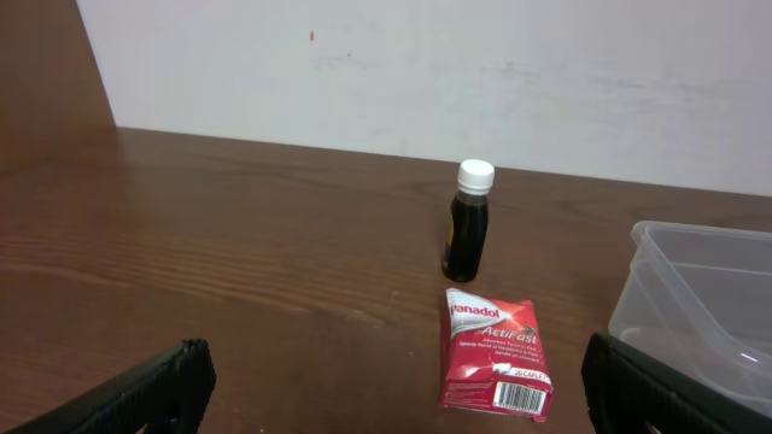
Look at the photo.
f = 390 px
### Would the container seen at column 692, row 314 be right of centre in a horizontally flipped copy of this image?
No.

### Does the part of the container seen at column 692, row 314 lie within pixel columns 0 to width / 2?
No.

